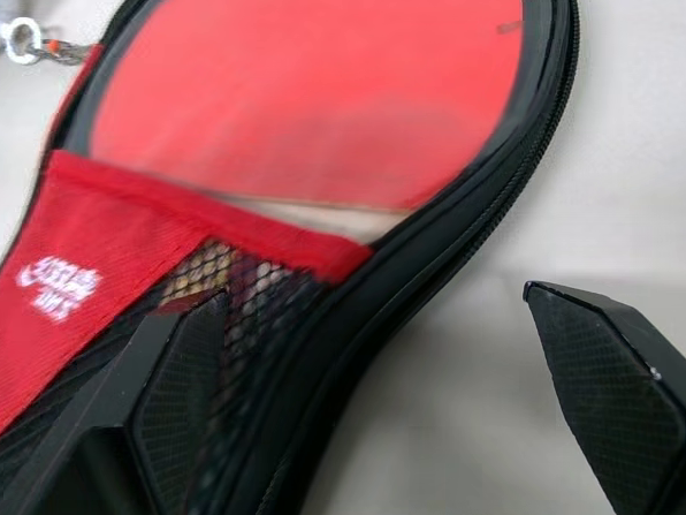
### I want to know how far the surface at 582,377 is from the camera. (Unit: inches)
3in.

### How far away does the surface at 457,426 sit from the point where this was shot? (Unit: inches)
4in.

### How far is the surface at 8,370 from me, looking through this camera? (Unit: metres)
0.14m.

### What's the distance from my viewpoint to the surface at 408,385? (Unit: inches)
5in.

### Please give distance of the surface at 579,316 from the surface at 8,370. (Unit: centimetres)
16cm.

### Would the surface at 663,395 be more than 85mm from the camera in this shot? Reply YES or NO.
NO.

